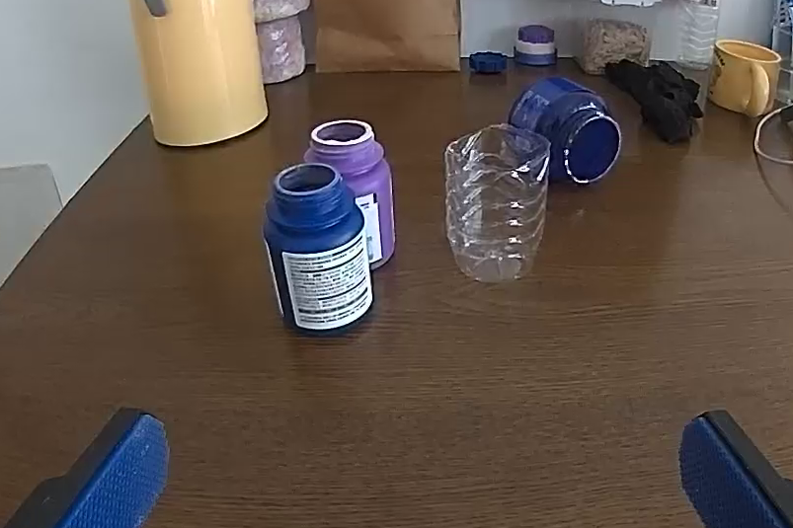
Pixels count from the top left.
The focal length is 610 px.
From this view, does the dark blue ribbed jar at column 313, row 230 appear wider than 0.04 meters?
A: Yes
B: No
A
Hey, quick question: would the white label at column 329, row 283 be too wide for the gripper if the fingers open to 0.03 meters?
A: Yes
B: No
A
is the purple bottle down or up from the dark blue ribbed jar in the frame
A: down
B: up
B
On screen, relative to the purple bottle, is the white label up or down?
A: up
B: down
B
